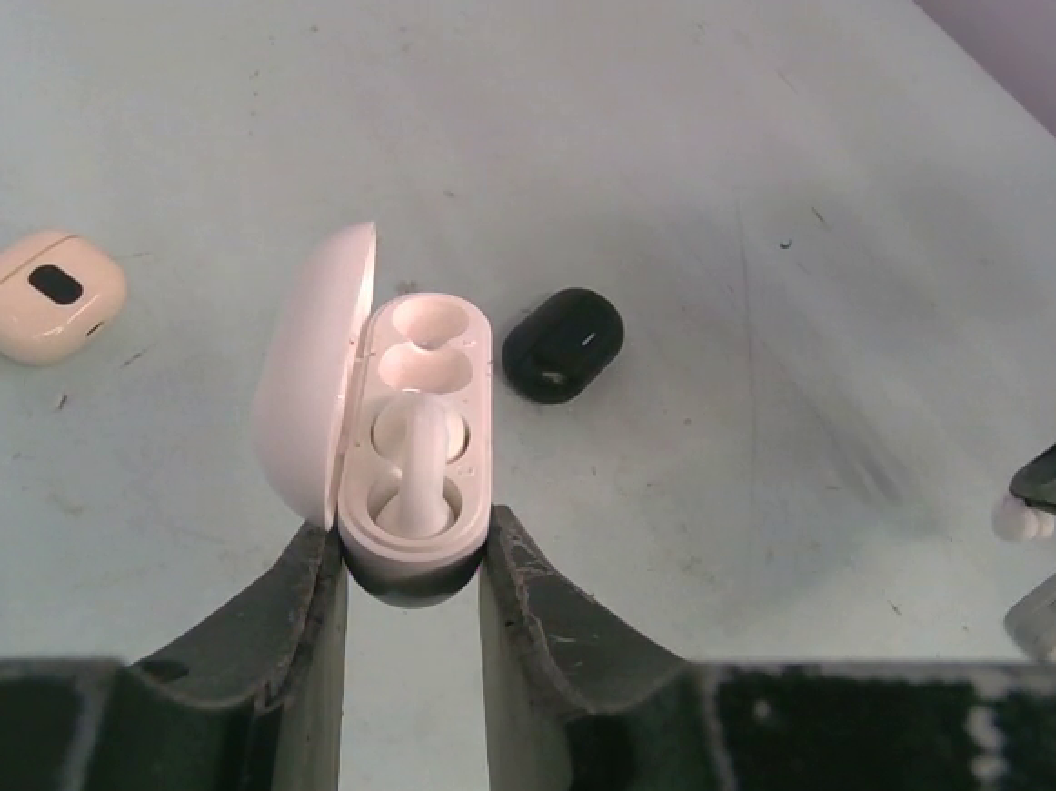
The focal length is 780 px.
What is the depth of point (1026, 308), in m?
0.49
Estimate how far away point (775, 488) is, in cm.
35.4
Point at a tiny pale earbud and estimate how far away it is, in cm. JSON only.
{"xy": [415, 515], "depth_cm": 12.3}
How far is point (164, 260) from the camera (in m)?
0.33
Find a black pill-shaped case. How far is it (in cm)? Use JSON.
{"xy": [566, 339], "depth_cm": 33.4}
